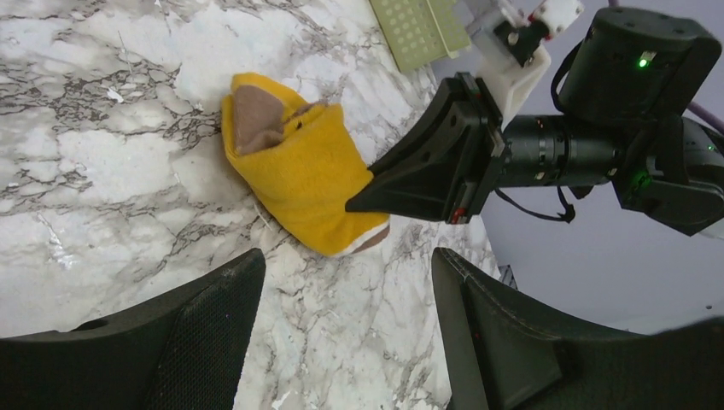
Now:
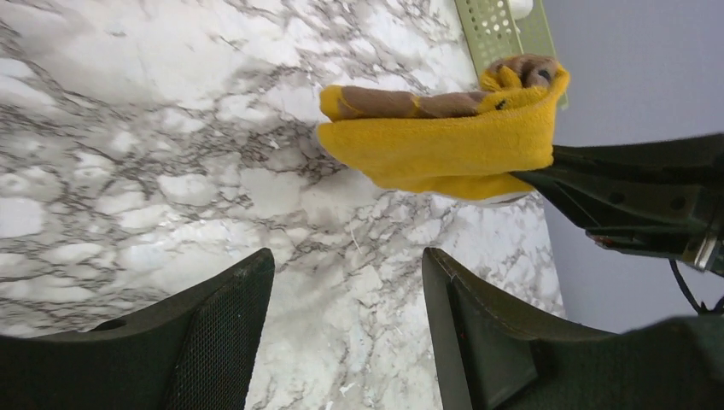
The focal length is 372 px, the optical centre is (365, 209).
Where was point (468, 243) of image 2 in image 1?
hidden
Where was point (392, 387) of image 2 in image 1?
[337, 381]
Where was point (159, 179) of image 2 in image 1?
out of view
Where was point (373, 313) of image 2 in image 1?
[299, 300]
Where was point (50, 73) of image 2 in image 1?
out of view
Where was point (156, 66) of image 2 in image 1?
out of view
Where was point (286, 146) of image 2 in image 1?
[137, 98]
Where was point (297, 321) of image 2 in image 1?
hidden
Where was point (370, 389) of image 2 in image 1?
[311, 393]
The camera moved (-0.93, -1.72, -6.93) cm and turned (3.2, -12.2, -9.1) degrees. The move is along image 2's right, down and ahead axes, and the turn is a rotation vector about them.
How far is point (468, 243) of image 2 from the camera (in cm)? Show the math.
In image 1: hidden, so can't triangulate
Depth by eye ≈ 52.5 cm
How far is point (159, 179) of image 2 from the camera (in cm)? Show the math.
In image 1: out of view, so can't triangulate
Depth by eye ≈ 24.4 cm
